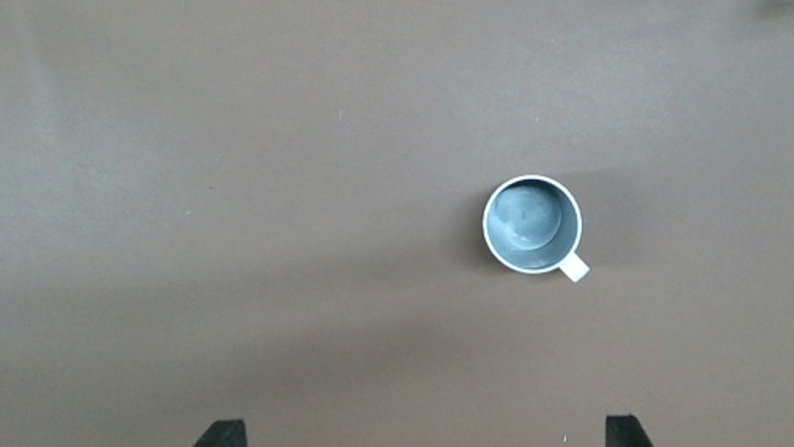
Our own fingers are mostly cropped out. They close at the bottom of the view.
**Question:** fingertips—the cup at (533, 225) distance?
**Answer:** around 17.3 inches

